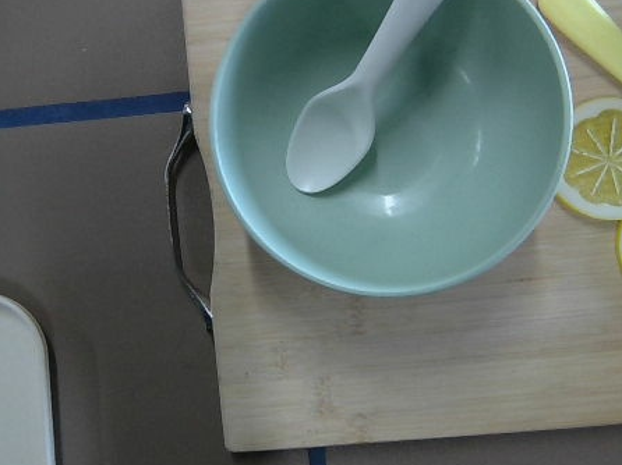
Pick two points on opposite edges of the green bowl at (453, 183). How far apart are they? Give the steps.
True size: about 13.5 cm
Opposite edges: (221, 67), (561, 175)
Apparent size = sqrt((561 - 221)^2 + (175 - 67)^2) = 357 px
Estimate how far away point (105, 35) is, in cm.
34.4
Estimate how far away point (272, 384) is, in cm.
31.9
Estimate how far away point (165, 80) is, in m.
0.34
